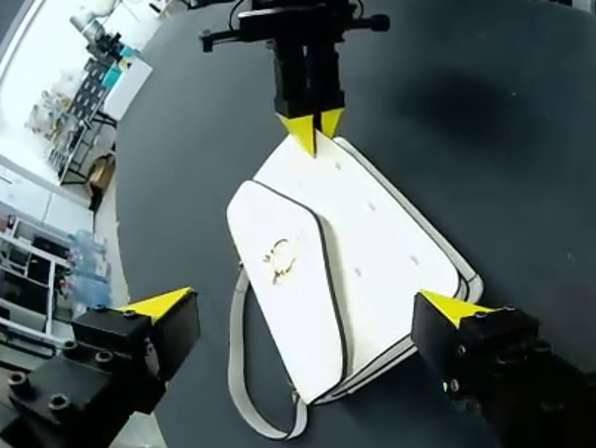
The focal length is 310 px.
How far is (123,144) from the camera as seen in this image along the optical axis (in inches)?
39.71

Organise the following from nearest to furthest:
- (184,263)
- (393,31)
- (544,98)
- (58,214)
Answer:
(544,98)
(393,31)
(184,263)
(58,214)

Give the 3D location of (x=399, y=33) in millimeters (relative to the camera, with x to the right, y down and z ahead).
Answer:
(121, -221, 306)

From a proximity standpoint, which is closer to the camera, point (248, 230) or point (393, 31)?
point (248, 230)

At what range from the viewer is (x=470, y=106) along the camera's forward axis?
0.23 metres

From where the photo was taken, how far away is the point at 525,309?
16.0 centimetres

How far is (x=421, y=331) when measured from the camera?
0.333 feet

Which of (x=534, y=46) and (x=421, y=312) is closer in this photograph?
(x=421, y=312)

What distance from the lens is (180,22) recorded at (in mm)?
1371

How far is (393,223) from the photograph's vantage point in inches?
7.13

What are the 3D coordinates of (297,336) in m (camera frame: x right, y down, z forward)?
(-0.001, 0.077, 0.205)

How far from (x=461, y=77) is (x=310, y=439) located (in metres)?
0.35

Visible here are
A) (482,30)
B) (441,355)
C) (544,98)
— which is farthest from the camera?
(482,30)

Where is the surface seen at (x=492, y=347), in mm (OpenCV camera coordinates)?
(49, 33, 65)

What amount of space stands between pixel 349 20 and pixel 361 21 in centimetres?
1.6

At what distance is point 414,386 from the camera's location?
0.628 ft

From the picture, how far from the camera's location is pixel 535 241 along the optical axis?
0.17 meters

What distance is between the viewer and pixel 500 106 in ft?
0.68

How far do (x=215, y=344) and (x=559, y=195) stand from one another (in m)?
0.36

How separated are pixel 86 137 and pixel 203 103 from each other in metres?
4.94

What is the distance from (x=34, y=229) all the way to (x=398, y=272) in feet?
15.19

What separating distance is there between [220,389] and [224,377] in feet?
0.06
